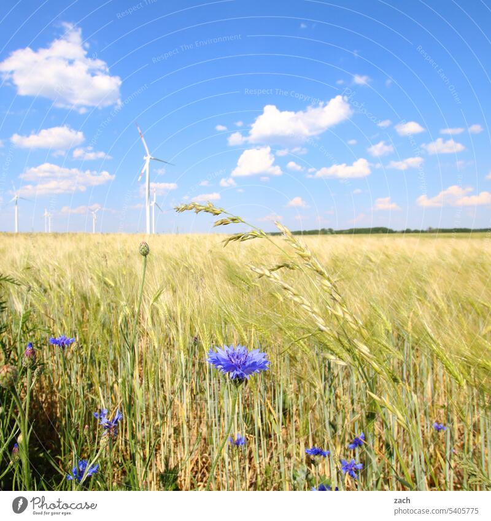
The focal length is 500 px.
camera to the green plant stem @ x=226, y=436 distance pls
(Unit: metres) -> ~0.345 metres
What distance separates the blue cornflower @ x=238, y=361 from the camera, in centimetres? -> ~36.0 centimetres
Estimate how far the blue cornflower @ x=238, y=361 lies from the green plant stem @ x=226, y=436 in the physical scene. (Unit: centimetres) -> ~5.1 centimetres
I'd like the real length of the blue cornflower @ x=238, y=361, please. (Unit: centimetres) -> ~4.4 centimetres
